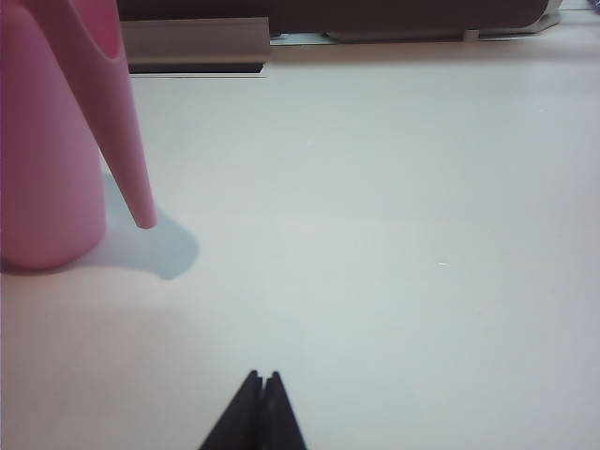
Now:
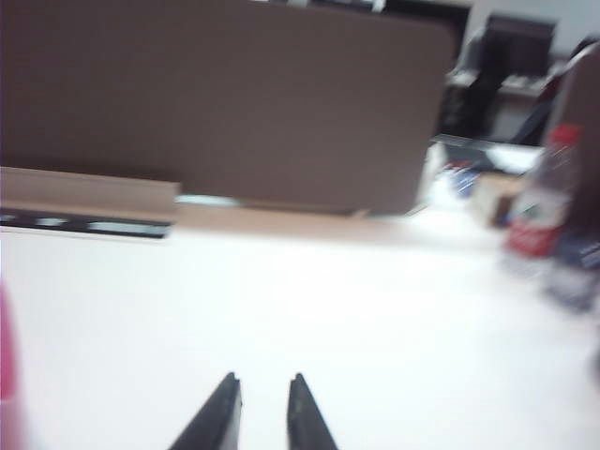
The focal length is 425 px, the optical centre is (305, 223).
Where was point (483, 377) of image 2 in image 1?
out of view
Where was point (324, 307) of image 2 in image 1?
[434, 113]
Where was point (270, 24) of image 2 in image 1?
out of view
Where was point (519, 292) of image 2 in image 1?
out of view
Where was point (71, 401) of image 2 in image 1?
[189, 185]
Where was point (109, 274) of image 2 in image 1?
[211, 101]
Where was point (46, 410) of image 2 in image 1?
[167, 191]
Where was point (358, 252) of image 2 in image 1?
[472, 67]
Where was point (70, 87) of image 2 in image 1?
out of view
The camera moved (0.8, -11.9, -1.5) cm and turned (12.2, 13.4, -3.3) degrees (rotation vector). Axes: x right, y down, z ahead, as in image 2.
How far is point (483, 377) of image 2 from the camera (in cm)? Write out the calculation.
Same point in image 1: out of view, so can't triangulate
Depth ≈ 45.6 cm
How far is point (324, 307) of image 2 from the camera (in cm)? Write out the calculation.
Same point in image 1: (434, 113)
Lens distortion: small
Without the rotation = (434, 113) rotated by (-12.2, -13.4, 3.3) degrees = (332, 213)
Parallax in y = 213 - 307 = -94 px
Pixels from centre = 213 - 223 = -10 px
Depth = (focal length * move down - pixels from centre * move ahead) / parallax = (425 * (-11.9) - (-10) * (-1.5)) / (-94) = (-5057.5 - 15) / (-94) = -5072.5 / (-94) = 54.0 cm
